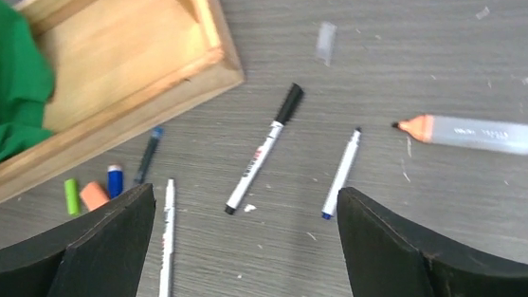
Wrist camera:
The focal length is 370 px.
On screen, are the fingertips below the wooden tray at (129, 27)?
Yes.
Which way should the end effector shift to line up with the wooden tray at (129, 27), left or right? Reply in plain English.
The lateral correction needed for the wooden tray at (129, 27) is to the left.
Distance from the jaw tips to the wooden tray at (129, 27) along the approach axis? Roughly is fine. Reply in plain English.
Along the gripper's pointing direction, the wooden tray at (129, 27) lies ahead of the fingertips by 34 centimetres.
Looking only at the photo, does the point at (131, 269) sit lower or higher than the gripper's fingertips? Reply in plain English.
The point at (131, 269) is lower in the photo.
